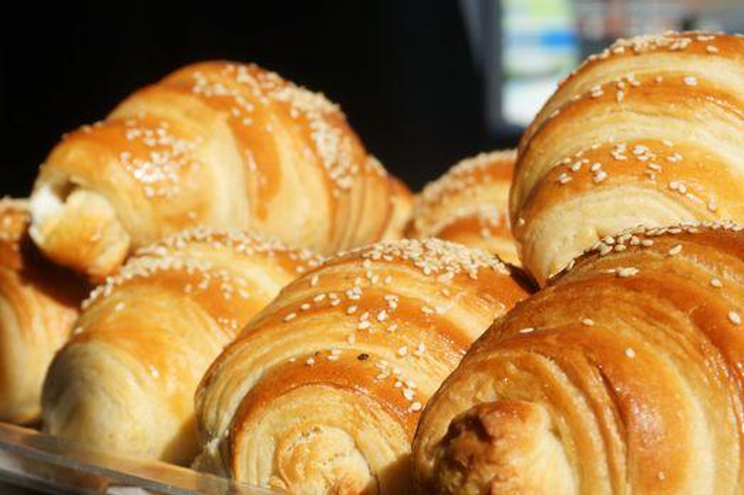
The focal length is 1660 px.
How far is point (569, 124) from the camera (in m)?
0.44
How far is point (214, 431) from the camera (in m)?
0.42
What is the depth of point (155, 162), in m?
0.54
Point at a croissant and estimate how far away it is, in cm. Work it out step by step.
Location: (212, 169)
Edges: (36, 184), (377, 161)
Apparent span = √((377 - 36)² + (184 - 161)²) = 342 px
Physical span ≈ 11.5 cm
Depth = focal length · physical span / apparent span = 1660 · 11.5 / 342 = 55.8 cm
